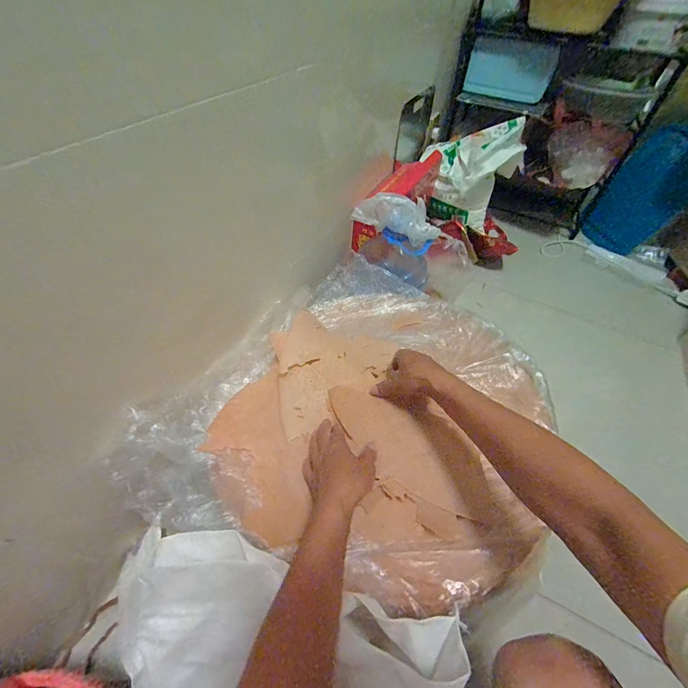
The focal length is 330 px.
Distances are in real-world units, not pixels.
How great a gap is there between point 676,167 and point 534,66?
56.4 centimetres

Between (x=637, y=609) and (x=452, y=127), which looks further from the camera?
(x=452, y=127)

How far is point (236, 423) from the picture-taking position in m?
0.517

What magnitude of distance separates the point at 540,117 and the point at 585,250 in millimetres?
536

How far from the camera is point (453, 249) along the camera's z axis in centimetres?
86.5

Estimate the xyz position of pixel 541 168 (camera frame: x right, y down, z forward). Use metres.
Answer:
(0.728, -0.649, 1.208)

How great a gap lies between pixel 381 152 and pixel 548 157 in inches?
23.77

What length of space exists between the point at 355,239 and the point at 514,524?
734 millimetres

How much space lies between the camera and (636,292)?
1.227 metres

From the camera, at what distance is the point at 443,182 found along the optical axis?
3.388 feet

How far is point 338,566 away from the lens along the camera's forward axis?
1.034 ft

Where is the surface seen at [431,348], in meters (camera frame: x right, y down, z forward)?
(0.169, 0.009, 0.635)

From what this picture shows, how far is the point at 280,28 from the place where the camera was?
90.5cm

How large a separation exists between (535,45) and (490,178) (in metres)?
0.487

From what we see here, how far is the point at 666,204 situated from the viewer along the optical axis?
3.801 feet

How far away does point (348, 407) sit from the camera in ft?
1.767

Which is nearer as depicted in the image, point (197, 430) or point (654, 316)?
point (197, 430)

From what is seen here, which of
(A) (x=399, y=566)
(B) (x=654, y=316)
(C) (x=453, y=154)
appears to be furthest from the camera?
(B) (x=654, y=316)

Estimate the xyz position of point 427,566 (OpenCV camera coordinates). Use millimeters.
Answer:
(100, 266, 391)

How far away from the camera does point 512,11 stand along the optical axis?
3.423ft

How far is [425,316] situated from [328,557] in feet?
1.640

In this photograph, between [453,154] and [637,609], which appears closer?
[637,609]

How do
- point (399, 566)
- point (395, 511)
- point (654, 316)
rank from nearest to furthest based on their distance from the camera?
point (399, 566) → point (395, 511) → point (654, 316)
